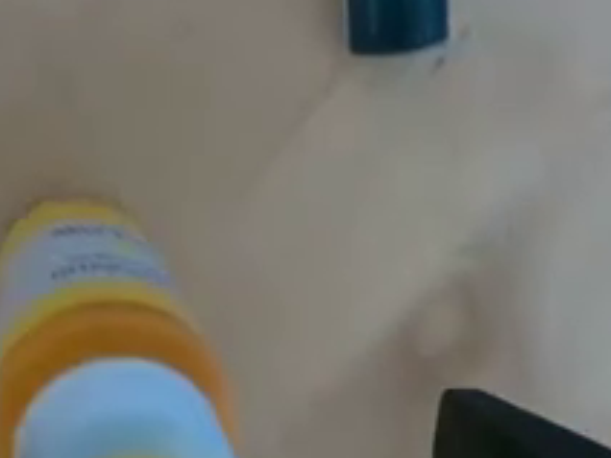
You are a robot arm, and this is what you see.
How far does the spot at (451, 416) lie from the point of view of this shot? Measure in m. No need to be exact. Close to 0.11 metres.
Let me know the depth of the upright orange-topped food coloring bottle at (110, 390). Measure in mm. Maybe 118 millimetres.
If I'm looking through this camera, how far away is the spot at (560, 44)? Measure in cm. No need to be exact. The spot at (560, 44) sits about 23 centimetres away.
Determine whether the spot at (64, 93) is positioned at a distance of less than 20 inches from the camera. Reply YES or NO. YES
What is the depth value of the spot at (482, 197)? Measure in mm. It's about 232 millimetres away.
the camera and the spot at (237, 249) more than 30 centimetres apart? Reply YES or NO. NO
